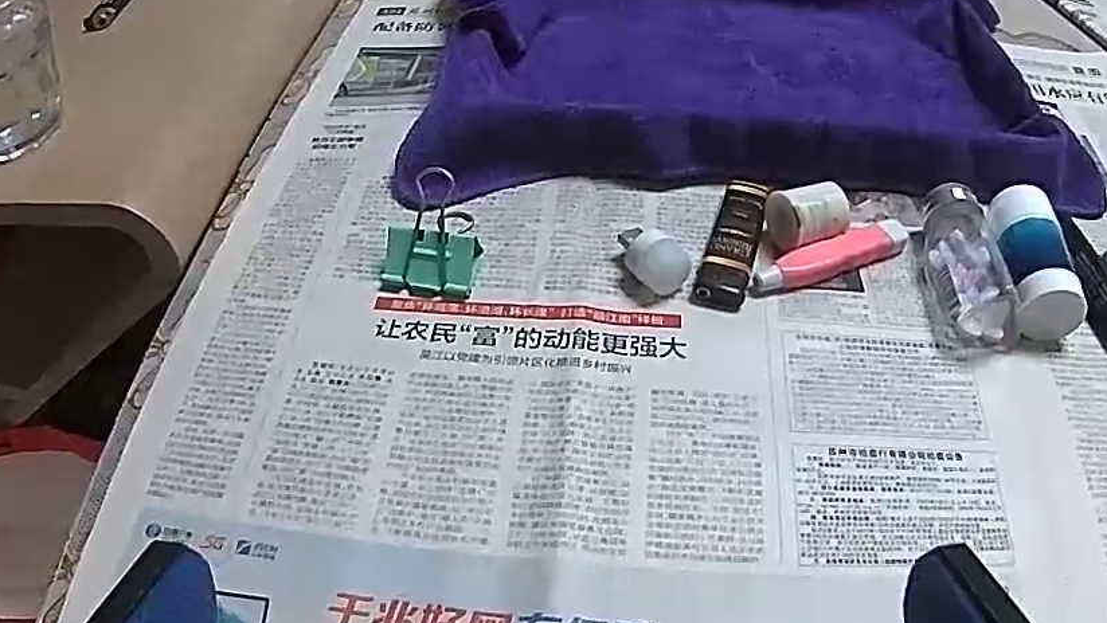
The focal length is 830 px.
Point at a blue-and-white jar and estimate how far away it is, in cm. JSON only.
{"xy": [1033, 257], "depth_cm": 33.8}
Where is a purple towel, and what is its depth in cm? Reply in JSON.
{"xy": [734, 79], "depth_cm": 47.5}
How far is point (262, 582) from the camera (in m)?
0.271
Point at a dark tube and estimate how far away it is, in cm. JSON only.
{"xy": [734, 241], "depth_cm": 37.3}
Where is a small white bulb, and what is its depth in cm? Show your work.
Pixel: (654, 257)
Edge pixels: (619, 233), (684, 285)
Apparent size = sqrt((684 - 619)^2 + (285 - 233)^2) = 83 px
Real size ≈ 3.7 cm
Distance = focal length * real size / apparent size = 830 * 3.7 / 83 = 37.0 cm
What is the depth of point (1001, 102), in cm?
44.8
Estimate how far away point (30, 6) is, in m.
0.338
